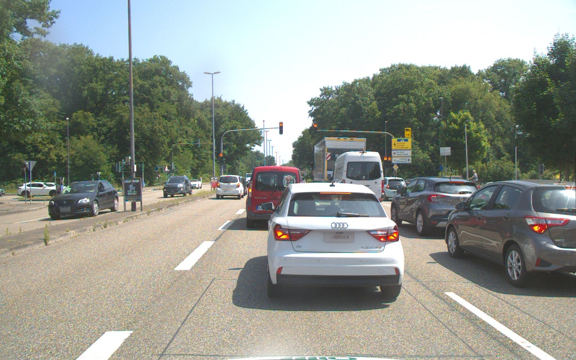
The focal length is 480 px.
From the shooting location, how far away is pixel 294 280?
5639mm

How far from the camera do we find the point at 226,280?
707 cm

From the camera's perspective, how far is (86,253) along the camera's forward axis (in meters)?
9.28

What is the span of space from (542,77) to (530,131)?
9.04 feet

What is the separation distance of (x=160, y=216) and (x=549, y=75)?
20855mm

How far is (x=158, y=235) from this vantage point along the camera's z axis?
12259 mm

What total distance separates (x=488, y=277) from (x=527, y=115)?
20.5m

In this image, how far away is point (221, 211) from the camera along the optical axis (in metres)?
20.7

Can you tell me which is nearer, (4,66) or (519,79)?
(4,66)

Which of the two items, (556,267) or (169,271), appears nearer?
(556,267)

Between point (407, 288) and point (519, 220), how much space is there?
8.32 ft

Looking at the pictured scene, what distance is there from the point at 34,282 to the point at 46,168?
76.3 metres

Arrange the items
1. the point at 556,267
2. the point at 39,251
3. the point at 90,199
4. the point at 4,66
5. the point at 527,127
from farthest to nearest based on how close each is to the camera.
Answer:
the point at 527,127, the point at 4,66, the point at 90,199, the point at 39,251, the point at 556,267

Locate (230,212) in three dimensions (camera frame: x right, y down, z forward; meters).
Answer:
(-2.55, 1.40, 19.85)

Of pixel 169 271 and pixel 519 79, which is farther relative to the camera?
pixel 519 79

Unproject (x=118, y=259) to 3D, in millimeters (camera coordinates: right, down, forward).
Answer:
(-3094, 1403, 8594)

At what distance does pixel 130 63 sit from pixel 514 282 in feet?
53.1

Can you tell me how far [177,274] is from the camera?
7.49 meters

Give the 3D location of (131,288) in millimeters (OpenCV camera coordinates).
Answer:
(-2162, 1423, 6488)

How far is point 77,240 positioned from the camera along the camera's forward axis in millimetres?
11148

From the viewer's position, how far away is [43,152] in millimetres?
74092

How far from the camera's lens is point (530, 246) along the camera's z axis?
22.1ft

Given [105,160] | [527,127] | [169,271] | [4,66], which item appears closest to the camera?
[169,271]
